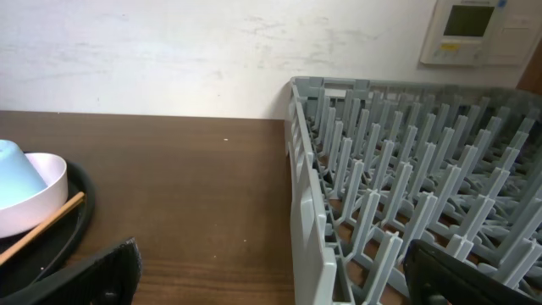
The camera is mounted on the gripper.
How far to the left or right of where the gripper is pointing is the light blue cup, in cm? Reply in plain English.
27.8 cm left or so.
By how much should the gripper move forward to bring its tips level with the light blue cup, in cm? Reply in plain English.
18.9 cm more.
